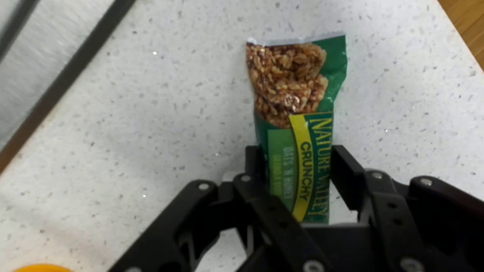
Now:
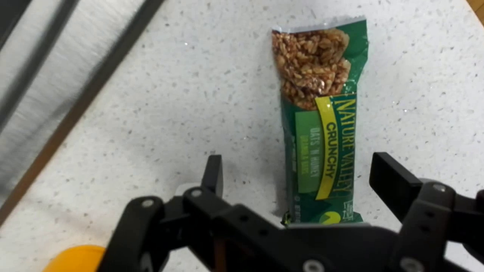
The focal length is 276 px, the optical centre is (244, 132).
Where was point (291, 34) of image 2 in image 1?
[266, 48]
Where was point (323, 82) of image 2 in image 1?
[297, 99]
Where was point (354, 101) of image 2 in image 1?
[330, 120]
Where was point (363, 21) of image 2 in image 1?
[342, 36]
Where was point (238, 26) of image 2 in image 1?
[211, 37]
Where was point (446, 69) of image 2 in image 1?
[429, 89]
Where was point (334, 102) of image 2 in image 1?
[309, 121]
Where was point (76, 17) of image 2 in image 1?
[34, 20]
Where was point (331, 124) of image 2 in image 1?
[305, 144]
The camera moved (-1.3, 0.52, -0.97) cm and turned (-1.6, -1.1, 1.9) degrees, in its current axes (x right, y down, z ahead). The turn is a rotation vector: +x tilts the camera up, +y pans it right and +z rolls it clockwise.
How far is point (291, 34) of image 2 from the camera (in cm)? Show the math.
Same point in image 1: (266, 48)
Lens distortion: small
Corrected for the turn = (266, 48) rotated by (1.6, 1.1, -1.9) degrees = (269, 39)
Parallax in x = 269 - 291 = -22 px
Pixels from centre = 269 - 244 = 25 px
Depth = (focal length × move right - pixels from centre × move ahead) / parallax = (276 × (-1.3) - 25 × (-0.97)) / (-22) = (-358.8 - (-24.25)) / (-22) = -334.55 / (-22) = 15.2 cm
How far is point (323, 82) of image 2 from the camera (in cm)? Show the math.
Same point in image 1: (297, 99)
Lens distortion: small
Corrected for the turn = (297, 99) rotated by (1.6, 1.1, -1.9) degrees = (301, 89)
Parallax in x = 301 - 323 = -22 px
Pixels from centre = 301 - 244 = 57 px
Depth = (focal length × move right - pixels from centre × move ahead) / parallax = (276 × (-1.3) - 57 × (-0.97)) / (-22) = (-358.8 - (-55.29)) / (-22) = -303.51 / (-22) = 13.8 cm
